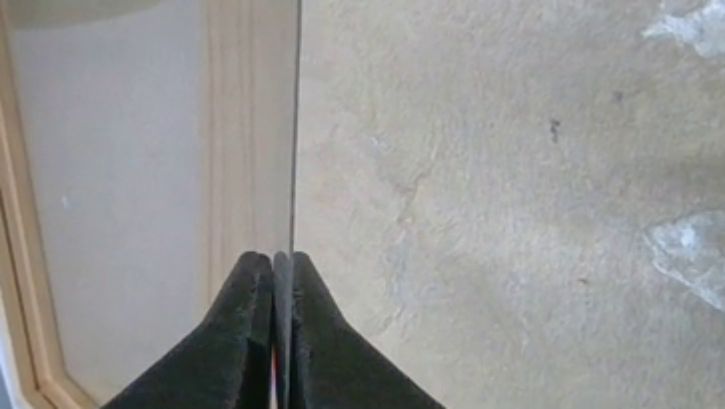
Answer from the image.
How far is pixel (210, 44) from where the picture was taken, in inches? 9.1 in
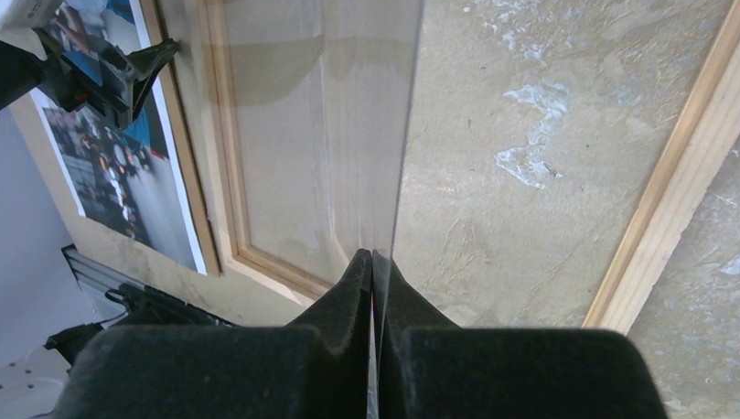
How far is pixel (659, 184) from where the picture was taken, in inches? 7.6 in
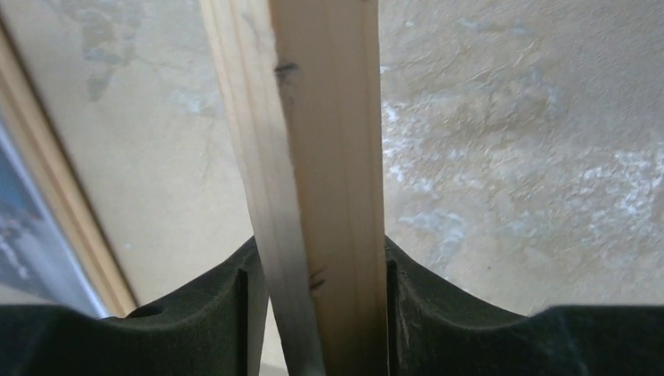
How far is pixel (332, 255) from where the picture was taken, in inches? 3.1 in
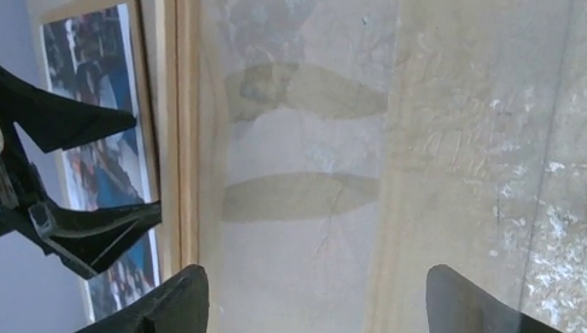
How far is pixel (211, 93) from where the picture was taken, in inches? 13.8 in
